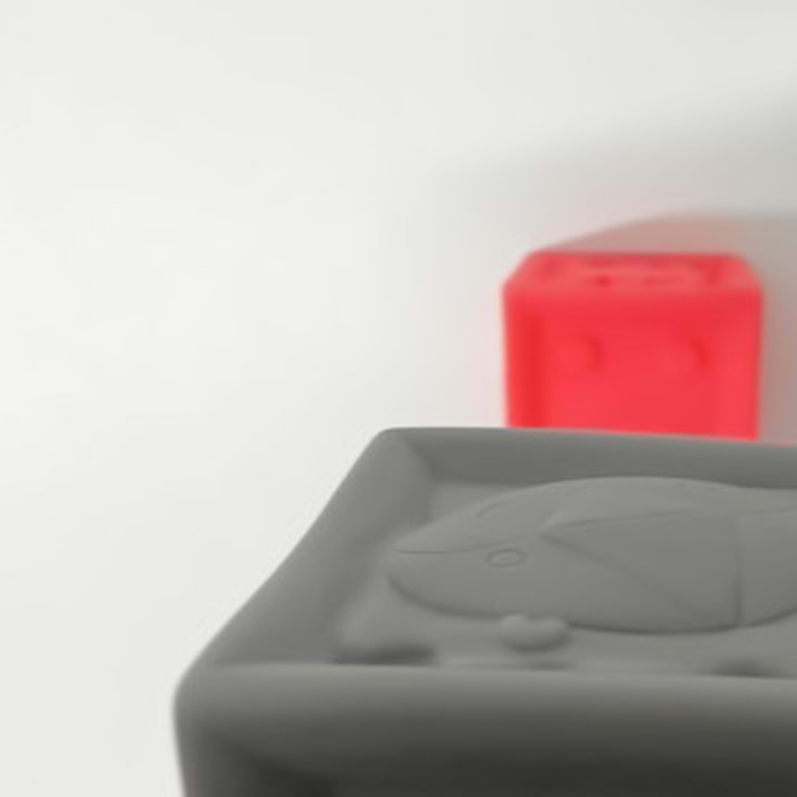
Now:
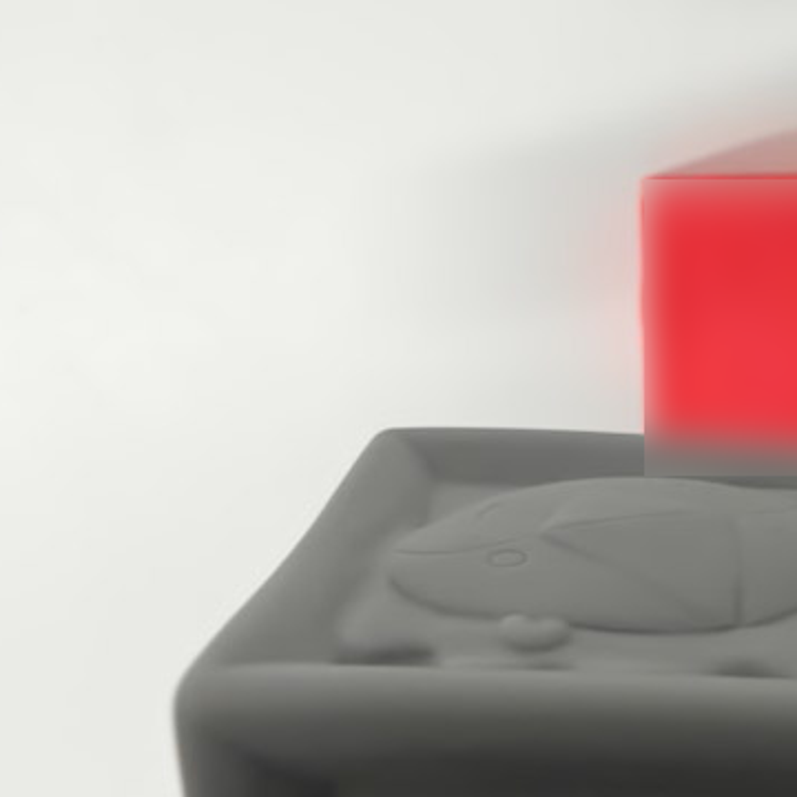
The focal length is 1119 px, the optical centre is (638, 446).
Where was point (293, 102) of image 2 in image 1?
[174, 168]
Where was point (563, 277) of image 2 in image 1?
[443, 348]
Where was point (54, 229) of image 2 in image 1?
out of view
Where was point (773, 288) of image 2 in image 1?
[627, 380]
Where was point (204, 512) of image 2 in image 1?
[81, 567]
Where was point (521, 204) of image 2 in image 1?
[402, 275]
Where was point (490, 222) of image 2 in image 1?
[371, 291]
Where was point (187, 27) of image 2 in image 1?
[68, 91]
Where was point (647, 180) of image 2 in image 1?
[527, 256]
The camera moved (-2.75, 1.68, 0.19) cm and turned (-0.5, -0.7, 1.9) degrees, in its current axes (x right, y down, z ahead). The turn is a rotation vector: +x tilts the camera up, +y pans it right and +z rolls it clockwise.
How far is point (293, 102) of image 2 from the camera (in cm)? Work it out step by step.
Same point in image 1: (174, 168)
Lens distortion: small
Corrected for the turn = (174, 168) rotated by (0.5, 0.7, -1.9) degrees = (180, 174)
Disparity in x = 180 - 293 = -113 px
Pixels from centre = 180 - 638 = -458 px
Depth = (focal length * move right - pixels from centre * move ahead) / disparity = (1119 * (-2.75) - (-458) * 0.19) / (-113) = (-3077.25 - (-87.02)) / (-113) = -2990.23 / (-113) = 26.5 cm
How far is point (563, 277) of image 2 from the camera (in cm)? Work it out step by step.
Same point in image 1: (443, 348)
Lens distortion: small
Corrected for the turn = (443, 348) rotated by (0.5, 0.7, -1.9) degrees = (454, 345)
Disparity in x = 454 - 563 = -109 px
Pixels from centre = 454 - 638 = -184 px
Depth = (focal length * move right - pixels from centre * move ahead) / disparity = (1119 * (-2.75) - (-184) * 0.19) / (-109) = (-3077.25 - (-34.96)) / (-109) = -3042.29 / (-109) = 27.9 cm
